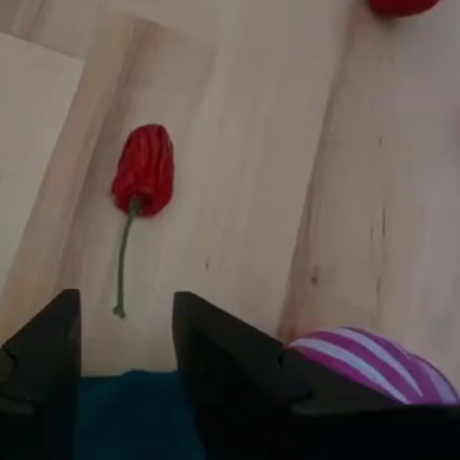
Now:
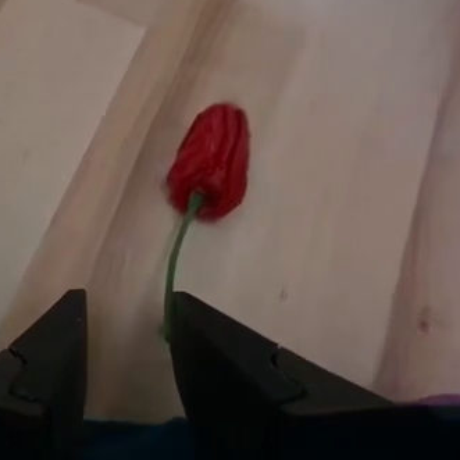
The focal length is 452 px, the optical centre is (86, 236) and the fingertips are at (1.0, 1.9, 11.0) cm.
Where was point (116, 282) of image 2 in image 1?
[79, 271]
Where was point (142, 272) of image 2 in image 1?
[99, 263]
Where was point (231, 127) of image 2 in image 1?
[154, 145]
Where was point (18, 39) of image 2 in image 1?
out of view
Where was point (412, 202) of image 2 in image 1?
[305, 184]
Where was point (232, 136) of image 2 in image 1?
[156, 153]
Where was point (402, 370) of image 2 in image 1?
[298, 315]
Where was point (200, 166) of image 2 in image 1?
[135, 178]
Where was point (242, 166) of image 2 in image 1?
[167, 175]
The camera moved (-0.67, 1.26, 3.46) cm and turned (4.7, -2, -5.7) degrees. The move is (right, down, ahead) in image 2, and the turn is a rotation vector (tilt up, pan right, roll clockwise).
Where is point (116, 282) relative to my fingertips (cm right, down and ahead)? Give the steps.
In image 1: (79, 271)
Lens distortion: small
Corrected for the turn = (79, 271) rotated by (-4.7, 2, 5.7) degrees = (89, 308)
Shift in x = 89 - 116 = -27 px
Pixels from centre = 89 - 86 = 3 px
Depth = (focal length * move right - pixels from centre * move ahead) / shift = (452 * (-0.67) - 3 * 3.46) / (-27) = (-302.84 - 10.38) / (-27) = -313.22 / (-27) = 11.6 cm
Right of the camera = (x - centre x) * depth / focal length = (116 - 86) * 11.6 / 452 = 0.8 cm
Down from the camera = (y - centre y) * depth / focal length = (282 - 236) * 11.6 / 452 = 1.2 cm
From the fingertips = (right, down, depth) - fingertips = (0.8, 1.2, 11.6) - (1.0, 1.9, 11.0) = (-0.2, -0.7, 0.6) cm
Between the fingers? maybe
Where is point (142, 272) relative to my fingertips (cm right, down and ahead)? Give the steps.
In image 1: (99, 263)
Lens distortion: small
Corrected for the turn = (99, 263) rotated by (-4.7, 2, 5.7) degrees = (110, 302)
Shift in x = 110 - 142 = -32 px
Pixels from centre = 110 - 86 = 24 px
Depth = (focal length * move right - pixels from centre * move ahead) / shift = (452 * (-0.67) - 24 * 3.46) / (-32) = (-302.84 - 83.04) / (-32) = -385.88 / (-32) = 12.1 cm
Right of the camera = (x - centre x) * depth / focal length = (142 - 86) * 12.1 / 452 = 1.5 cm
Down from the camera = (y - centre y) * depth / focal length = (272 - 236) * 12.1 / 452 = 1.0 cm
From the fingertips = (right, down, depth) - fingertips = (1.5, 1.0, 12.1) - (1.0, 1.9, 11.0) = (0.5, -0.9, 1.1) cm
Between the fingers? maybe
